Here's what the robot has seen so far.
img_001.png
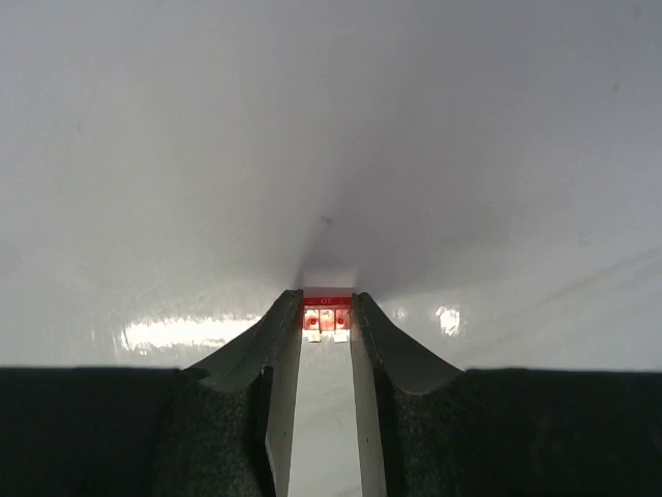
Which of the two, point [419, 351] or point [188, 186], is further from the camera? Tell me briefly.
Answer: Probably point [188, 186].
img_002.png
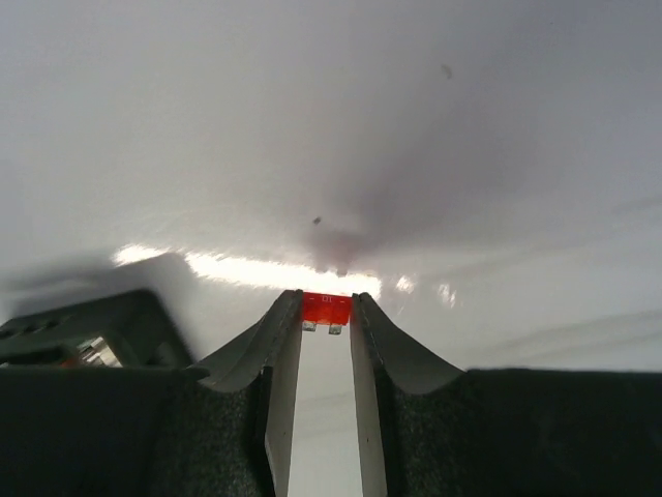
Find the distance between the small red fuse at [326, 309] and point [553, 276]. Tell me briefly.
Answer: 93mm or so.
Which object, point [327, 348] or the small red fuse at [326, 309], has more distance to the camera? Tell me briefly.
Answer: It would be point [327, 348].
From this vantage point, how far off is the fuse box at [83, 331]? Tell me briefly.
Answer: Close to 169mm.
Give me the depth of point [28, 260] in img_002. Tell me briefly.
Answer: I'd estimate 176mm.
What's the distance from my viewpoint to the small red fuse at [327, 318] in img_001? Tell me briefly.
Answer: The small red fuse at [327, 318] in img_001 sits about 153mm away.
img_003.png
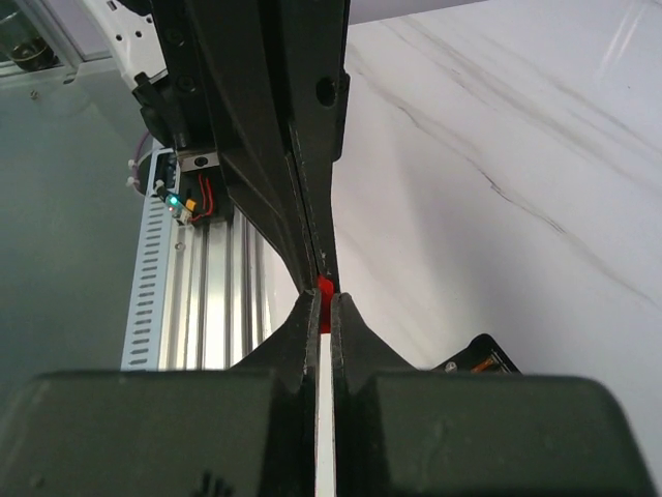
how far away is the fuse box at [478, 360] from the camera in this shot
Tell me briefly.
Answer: The depth is 353mm.
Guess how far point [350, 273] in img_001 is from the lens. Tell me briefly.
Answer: Approximately 148mm.
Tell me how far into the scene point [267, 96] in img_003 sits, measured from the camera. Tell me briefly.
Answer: 126mm or so.
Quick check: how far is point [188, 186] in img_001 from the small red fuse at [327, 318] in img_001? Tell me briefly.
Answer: Close to 68mm.
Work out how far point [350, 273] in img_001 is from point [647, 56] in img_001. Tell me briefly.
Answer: roughly 111mm
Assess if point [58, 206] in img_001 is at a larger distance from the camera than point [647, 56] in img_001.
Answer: Yes
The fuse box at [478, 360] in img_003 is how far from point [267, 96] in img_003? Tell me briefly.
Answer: About 306mm, straight-line.
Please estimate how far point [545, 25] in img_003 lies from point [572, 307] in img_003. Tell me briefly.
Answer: Best guess: 459mm.
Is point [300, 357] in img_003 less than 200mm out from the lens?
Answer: Yes
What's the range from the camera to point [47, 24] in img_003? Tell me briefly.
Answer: Close to 642mm.
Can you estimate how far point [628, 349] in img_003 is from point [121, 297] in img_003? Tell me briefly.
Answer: Roughly 519mm in a straight line.
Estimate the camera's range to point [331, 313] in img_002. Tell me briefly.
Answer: 149mm or so.
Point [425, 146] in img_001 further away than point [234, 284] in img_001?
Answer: No
